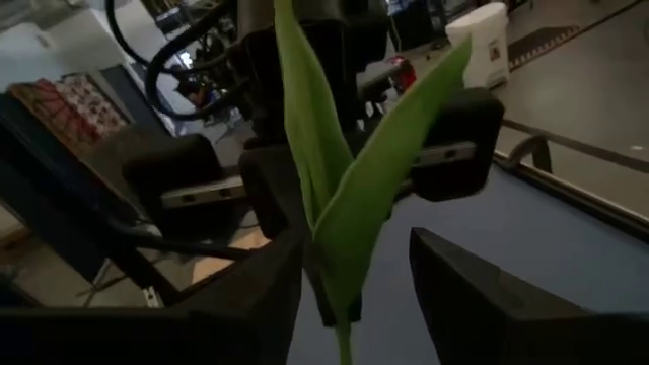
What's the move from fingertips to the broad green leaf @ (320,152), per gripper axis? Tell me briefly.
The move is 1.3 cm to the left, 2.7 cm up and 1.2 cm forward.

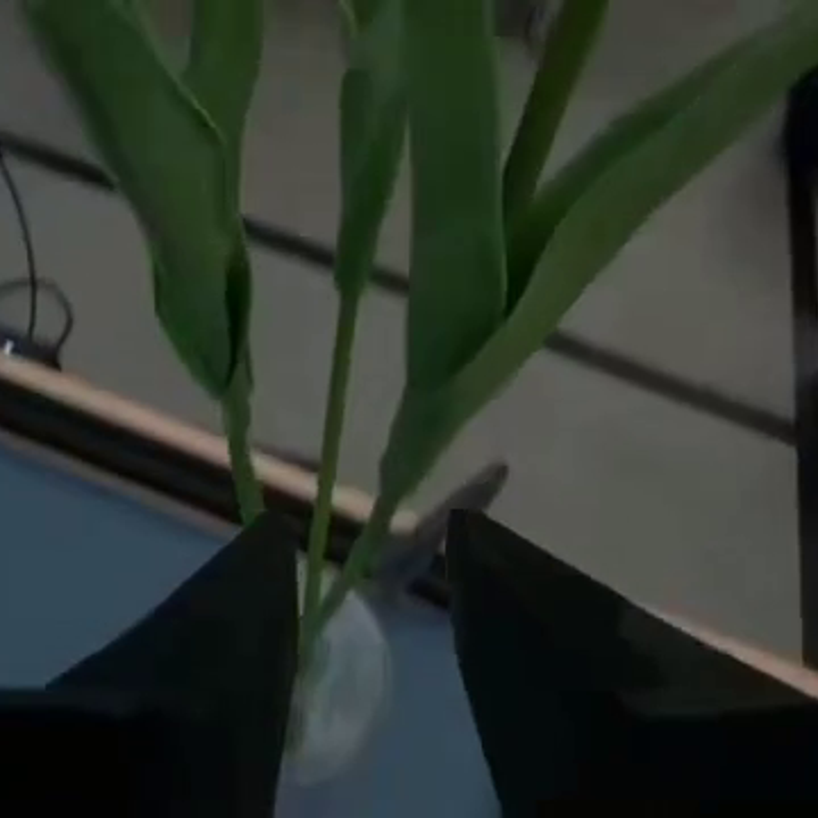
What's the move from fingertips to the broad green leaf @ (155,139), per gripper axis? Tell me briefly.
The move is 3.6 cm to the left, 5.5 cm up and 3.7 cm forward.

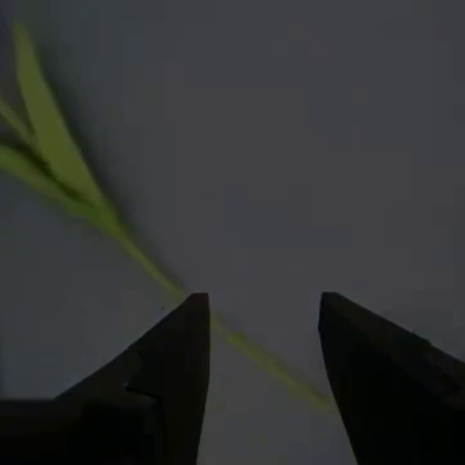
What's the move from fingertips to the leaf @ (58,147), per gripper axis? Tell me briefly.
The move is 10.1 cm to the left, 2.4 cm up and 12.8 cm forward.

